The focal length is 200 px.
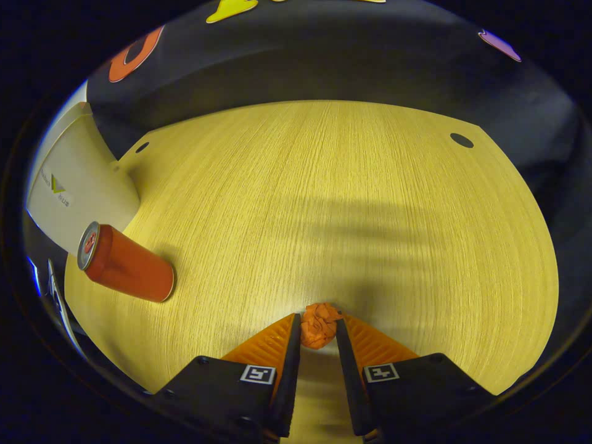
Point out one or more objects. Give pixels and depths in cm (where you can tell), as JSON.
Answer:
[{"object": "pop can", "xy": [126, 264]}, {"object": "crumpled paper", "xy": [319, 323], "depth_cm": 11.9}, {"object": "wooden worktop", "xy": [330, 203], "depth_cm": 22.0}, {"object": "garbage bin", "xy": [77, 187]}]

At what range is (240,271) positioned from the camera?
18.8 centimetres

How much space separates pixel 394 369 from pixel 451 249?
173 millimetres

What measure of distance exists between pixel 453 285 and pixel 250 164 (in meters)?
0.317

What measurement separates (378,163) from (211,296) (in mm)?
280

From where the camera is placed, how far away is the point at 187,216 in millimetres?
243

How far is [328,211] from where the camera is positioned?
0.701ft

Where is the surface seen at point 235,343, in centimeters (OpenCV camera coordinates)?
(-6.1, 12.6, 14.5)

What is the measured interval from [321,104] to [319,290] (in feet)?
1.467

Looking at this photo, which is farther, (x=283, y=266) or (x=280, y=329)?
(x=283, y=266)

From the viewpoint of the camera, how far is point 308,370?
120 millimetres

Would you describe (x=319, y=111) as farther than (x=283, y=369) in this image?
Yes

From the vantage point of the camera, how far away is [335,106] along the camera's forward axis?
37.5 centimetres

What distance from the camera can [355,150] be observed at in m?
0.273

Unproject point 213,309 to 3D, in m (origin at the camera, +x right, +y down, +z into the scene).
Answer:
(-0.085, 0.097, 0.167)

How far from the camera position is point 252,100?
0.416 m

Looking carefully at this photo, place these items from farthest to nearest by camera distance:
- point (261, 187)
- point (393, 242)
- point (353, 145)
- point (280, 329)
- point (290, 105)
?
point (290, 105) > point (353, 145) > point (261, 187) > point (393, 242) > point (280, 329)

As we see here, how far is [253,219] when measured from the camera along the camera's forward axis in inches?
8.74
